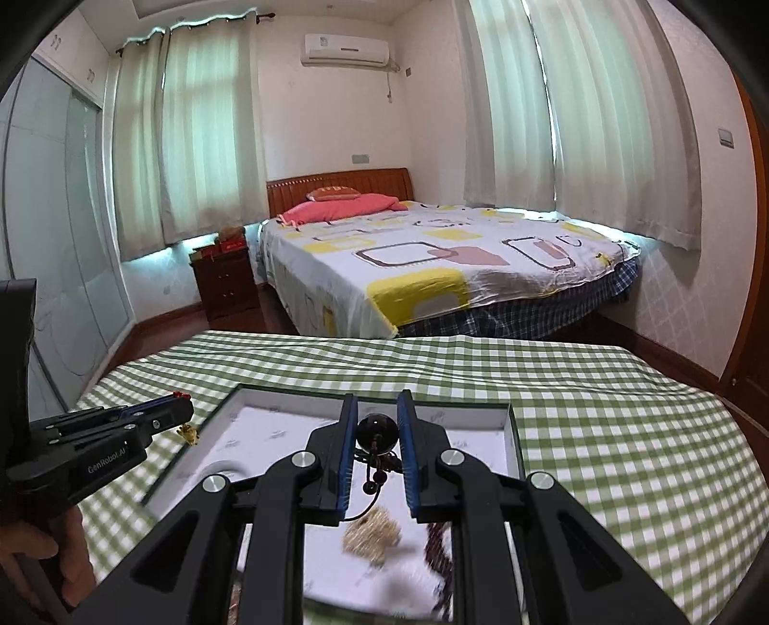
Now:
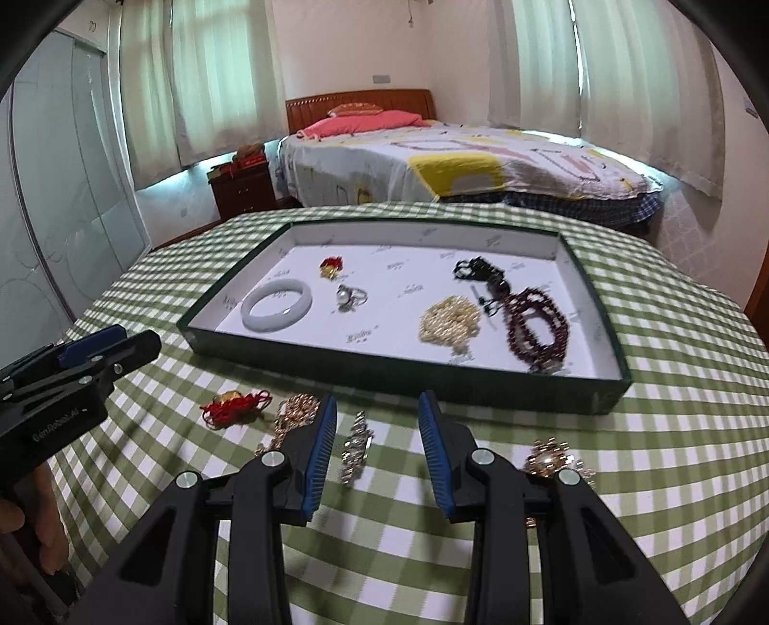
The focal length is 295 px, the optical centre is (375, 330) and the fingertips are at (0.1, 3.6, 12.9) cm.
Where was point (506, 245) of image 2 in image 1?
[452, 420]
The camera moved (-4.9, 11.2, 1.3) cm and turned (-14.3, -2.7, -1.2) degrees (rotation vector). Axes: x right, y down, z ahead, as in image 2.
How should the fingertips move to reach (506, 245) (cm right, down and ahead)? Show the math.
In image 1: (452, 420)
Lens distortion: too large to triangulate
Depth by eye ~ 28.3 cm
Right of the camera ~ 14.0 cm
Down from the camera ~ -9.0 cm
Offset = (right, down, depth) - fingertips = (14.0, -9.0, 28.3) - (0.1, 3.6, 12.9) = (13.9, -12.6, 15.4) cm
Between the fingers? no
